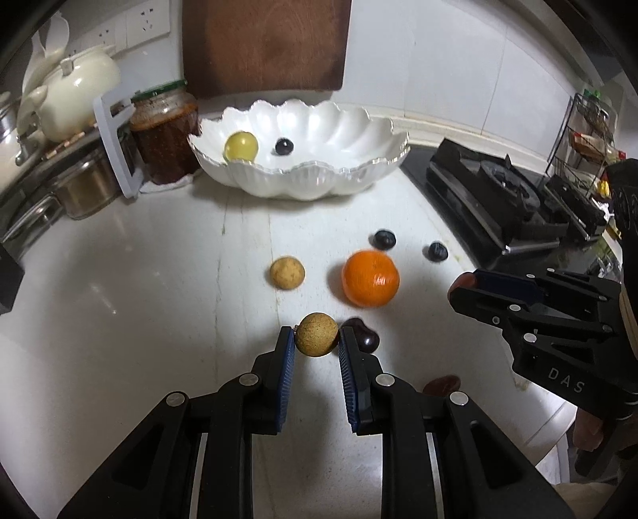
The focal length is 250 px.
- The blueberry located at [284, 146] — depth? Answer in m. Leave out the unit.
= 0.319
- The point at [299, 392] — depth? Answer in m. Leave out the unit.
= 0.148
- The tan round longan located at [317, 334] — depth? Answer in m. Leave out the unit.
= 0.115
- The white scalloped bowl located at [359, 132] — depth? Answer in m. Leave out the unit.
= 0.354
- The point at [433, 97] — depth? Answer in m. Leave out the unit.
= 0.390
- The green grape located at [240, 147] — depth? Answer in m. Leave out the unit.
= 0.284
